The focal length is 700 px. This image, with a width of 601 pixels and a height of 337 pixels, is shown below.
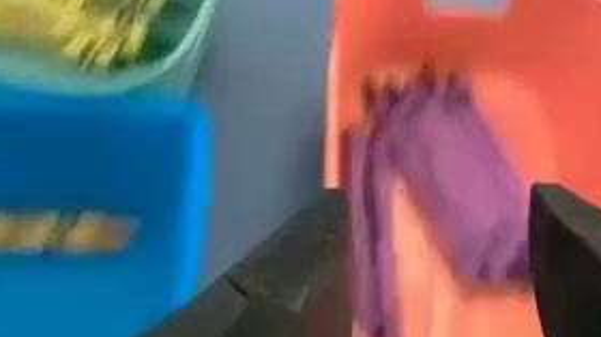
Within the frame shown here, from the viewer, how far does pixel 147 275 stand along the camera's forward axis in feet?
0.73

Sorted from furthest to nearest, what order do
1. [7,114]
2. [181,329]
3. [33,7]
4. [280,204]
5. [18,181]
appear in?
[33,7], [280,204], [18,181], [7,114], [181,329]

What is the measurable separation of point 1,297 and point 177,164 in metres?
0.07

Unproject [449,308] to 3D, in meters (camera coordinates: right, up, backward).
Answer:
(0.049, -0.045, -0.227)

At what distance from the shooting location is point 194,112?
192 mm

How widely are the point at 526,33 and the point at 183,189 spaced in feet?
0.48

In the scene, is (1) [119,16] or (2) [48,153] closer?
(2) [48,153]

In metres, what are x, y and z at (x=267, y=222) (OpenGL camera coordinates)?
(-0.011, -0.018, -0.241)

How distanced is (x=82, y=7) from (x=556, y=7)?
7.01 inches

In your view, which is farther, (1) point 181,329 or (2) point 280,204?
(2) point 280,204

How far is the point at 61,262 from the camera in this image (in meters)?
0.22

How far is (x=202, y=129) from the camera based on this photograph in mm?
190

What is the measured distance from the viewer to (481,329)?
0.736 feet

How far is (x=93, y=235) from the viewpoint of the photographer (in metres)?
0.22

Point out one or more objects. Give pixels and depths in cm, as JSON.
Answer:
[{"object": "orange tray", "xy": [567, 104], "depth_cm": 25.4}]

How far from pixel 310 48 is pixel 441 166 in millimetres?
77

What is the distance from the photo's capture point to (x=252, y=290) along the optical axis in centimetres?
7.3

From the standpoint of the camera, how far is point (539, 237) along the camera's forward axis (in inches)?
3.73
